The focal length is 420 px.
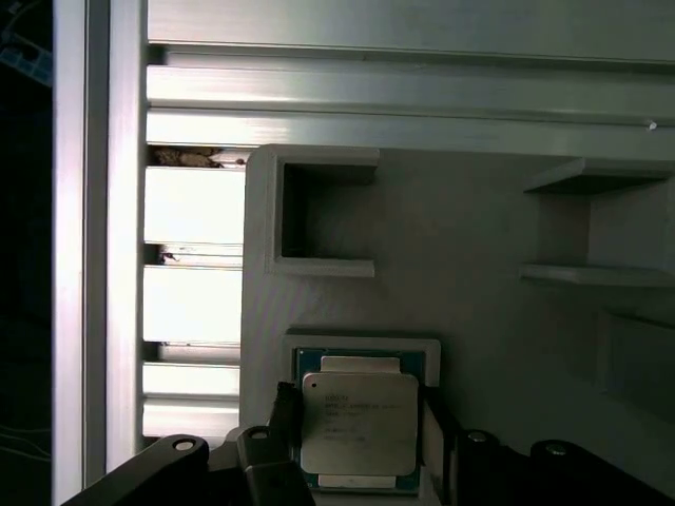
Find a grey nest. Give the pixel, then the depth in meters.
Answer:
[364, 346], 0.154 meters

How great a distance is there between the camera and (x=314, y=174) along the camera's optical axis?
142mm

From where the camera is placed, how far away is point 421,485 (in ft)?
0.502

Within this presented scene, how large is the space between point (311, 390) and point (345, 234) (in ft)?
0.194

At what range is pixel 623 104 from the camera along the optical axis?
0.547ft

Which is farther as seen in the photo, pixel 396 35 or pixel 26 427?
pixel 26 427

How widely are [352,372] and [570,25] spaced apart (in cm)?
16.1

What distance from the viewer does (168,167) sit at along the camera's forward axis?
6.57 inches

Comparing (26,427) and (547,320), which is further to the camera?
(26,427)

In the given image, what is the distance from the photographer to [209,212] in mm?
168

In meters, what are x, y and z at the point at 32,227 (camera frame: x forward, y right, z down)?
(0.981, -0.720, -0.080)

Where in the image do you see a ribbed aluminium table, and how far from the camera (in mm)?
(195, 306), 169 mm

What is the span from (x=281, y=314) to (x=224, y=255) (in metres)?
0.034

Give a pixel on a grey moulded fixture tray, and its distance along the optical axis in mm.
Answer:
(475, 233), 161 mm

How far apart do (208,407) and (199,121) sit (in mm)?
116

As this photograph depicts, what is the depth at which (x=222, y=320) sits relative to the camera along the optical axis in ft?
0.556

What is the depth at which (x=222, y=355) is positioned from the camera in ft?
0.565

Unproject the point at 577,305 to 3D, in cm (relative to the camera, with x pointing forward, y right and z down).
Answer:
(16.3, 9.5, 1.7)

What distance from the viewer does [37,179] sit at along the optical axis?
3.200 ft

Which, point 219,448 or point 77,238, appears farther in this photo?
point 77,238
